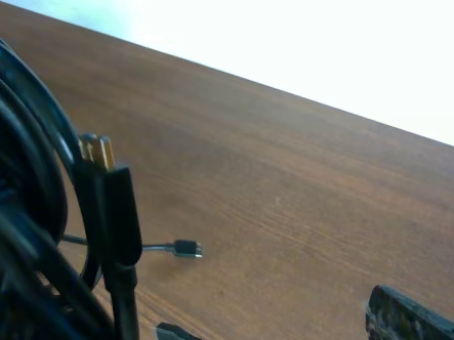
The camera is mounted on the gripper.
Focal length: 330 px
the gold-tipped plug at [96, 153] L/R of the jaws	left
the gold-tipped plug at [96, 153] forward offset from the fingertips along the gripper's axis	1.3cm
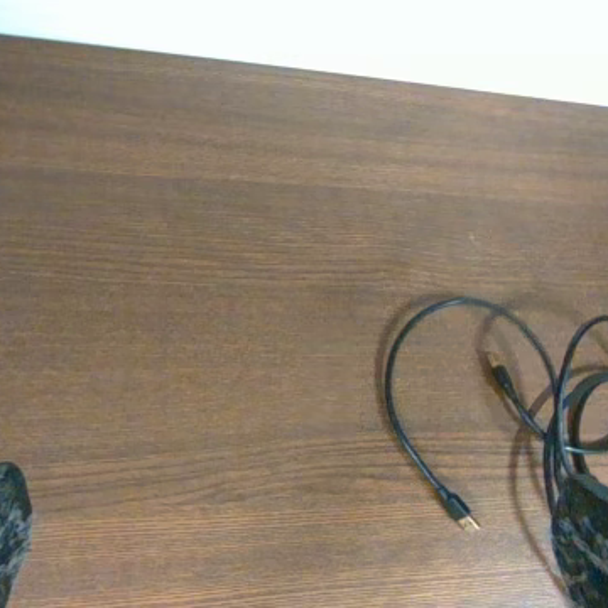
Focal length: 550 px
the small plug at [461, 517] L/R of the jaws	right
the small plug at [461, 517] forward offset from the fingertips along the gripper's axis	23.4cm
